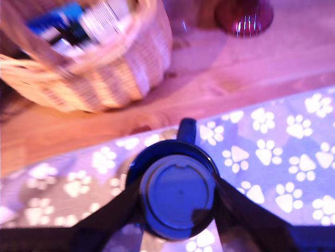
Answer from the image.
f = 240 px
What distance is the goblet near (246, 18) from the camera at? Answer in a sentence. The camera is separated from the goblet near (246, 18) by 35.9 cm.
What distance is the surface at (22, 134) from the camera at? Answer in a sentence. The camera is separated from the surface at (22, 134) by 33.5 cm.
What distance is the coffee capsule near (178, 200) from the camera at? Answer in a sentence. The camera is separated from the coffee capsule near (178, 200) by 10.2 cm.
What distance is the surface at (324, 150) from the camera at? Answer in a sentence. The camera is separated from the surface at (324, 150) by 28.8 cm.
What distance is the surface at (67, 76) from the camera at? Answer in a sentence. The camera is separated from the surface at (67, 76) by 22.4 cm.
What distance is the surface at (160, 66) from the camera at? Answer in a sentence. The camera is separated from the surface at (160, 66) by 28.9 cm.
